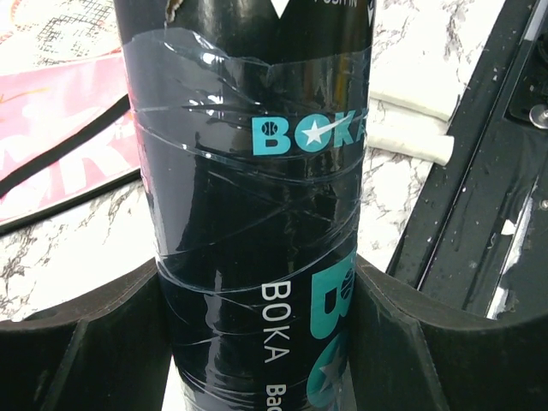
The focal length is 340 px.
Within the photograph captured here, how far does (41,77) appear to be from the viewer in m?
0.437

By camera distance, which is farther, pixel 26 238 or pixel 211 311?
pixel 26 238

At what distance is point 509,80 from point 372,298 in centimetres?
40.8

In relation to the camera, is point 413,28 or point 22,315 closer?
point 22,315

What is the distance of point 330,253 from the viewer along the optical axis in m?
0.092

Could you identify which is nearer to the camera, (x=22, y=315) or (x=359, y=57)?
(x=359, y=57)

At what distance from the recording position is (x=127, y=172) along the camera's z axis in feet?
1.283

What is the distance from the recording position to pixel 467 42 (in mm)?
398

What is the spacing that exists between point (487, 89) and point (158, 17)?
1.369 ft

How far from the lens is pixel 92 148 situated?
41.0cm

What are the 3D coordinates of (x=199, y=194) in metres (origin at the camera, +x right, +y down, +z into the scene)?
(-0.018, -0.004, 0.081)

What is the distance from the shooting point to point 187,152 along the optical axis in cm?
7.9

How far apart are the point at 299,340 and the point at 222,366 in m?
0.024

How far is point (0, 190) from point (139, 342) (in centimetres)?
43.1

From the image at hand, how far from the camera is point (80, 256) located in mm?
385

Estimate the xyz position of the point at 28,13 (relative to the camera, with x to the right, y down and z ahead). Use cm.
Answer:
(-38.5, -30.5, 51.8)

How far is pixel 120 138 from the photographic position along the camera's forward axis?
1.342 feet

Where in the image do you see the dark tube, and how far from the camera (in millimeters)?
(249,171), 77 millimeters
